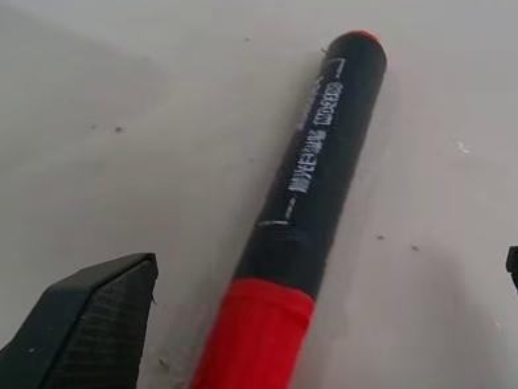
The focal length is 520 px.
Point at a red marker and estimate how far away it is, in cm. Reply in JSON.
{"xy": [238, 387], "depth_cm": 9.1}
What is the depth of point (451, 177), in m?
0.142
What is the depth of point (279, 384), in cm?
9.5
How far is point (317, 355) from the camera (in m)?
0.110
